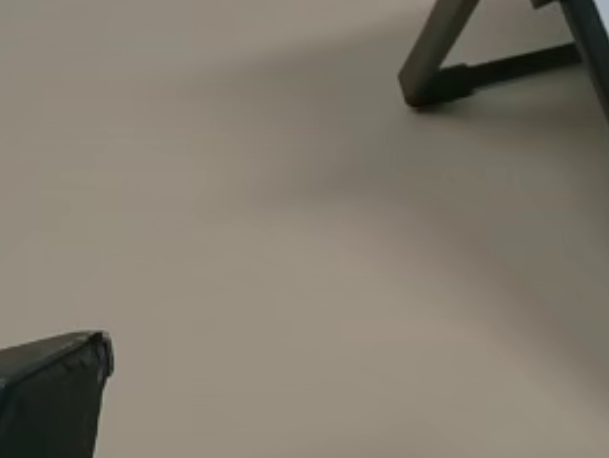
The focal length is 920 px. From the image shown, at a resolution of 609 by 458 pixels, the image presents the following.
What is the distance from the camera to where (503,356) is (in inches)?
9.37

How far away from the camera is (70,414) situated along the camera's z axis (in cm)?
8.8

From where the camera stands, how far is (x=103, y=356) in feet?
0.331

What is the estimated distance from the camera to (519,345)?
0.786ft

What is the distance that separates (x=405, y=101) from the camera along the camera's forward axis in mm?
299
